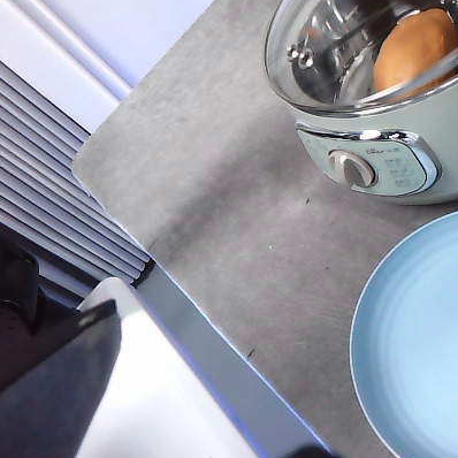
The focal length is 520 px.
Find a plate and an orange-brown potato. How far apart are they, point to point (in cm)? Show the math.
Plate: pixel (433, 330), depth ≈ 38.4 cm
Orange-brown potato: pixel (414, 48), depth ≈ 40.5 cm
Gap in the image plane ≈ 21.5 cm
Depth gap = 40.5 - 38.4 = 2.1 cm
Total distance = √(gap in the image plane² + depth gap²) = √(21.5² + 2.1²) = 21.6 cm
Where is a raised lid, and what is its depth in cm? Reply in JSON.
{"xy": [387, 7], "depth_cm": 46.5}
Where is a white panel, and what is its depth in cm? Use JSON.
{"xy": [181, 399], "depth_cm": 47.6}
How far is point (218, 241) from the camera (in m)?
0.560
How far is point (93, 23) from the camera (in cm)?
136.0
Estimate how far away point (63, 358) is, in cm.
10.1
